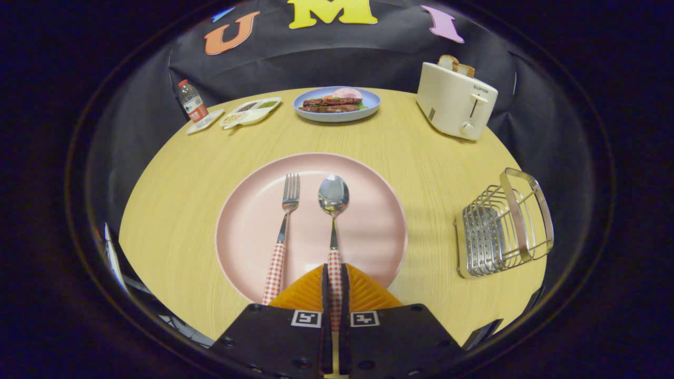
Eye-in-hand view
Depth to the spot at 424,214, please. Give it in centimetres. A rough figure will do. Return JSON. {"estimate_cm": 18}
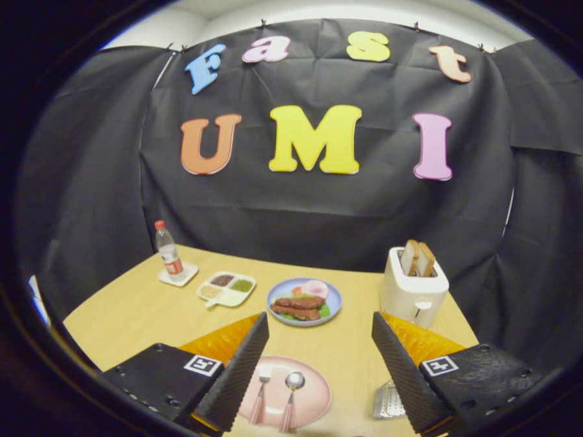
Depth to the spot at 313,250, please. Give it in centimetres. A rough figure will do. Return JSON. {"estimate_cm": 82}
